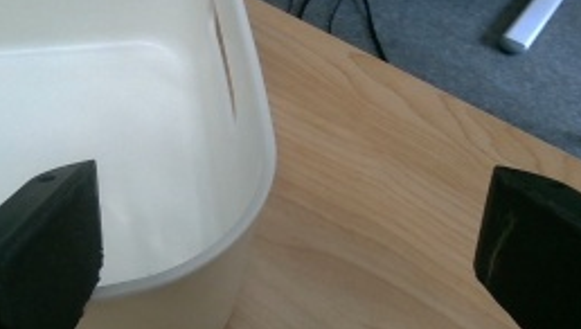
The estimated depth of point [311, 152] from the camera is 24 cm.
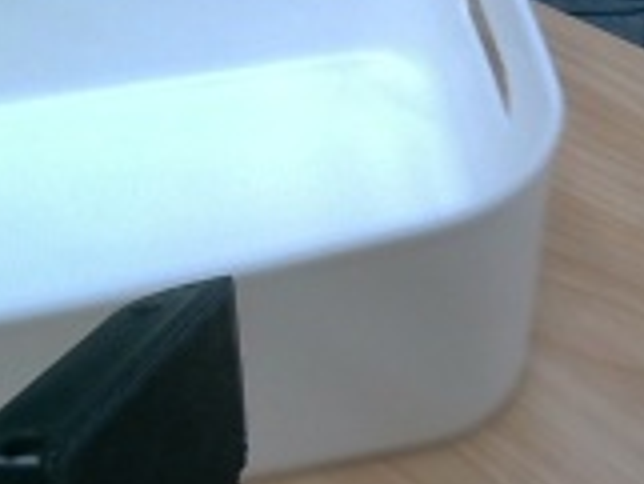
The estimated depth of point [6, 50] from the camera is 35 cm.
